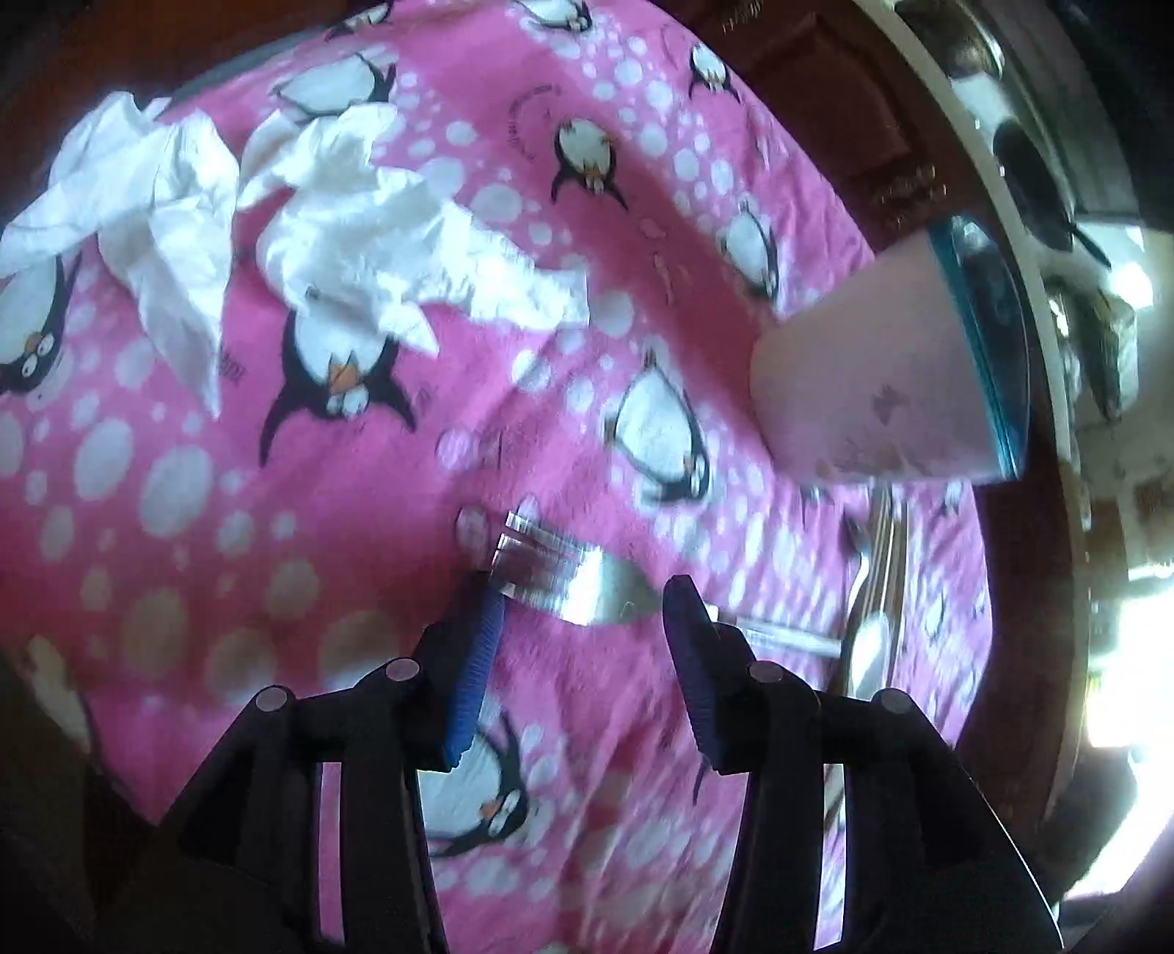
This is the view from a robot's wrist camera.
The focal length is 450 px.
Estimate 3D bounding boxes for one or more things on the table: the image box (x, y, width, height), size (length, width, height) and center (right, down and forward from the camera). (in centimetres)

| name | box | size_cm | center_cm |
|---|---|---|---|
| white crumpled tissue | [238, 103, 350, 252] | [12.2, 8.2, 3.1] | [-4.9, -7.3, 10.3] |

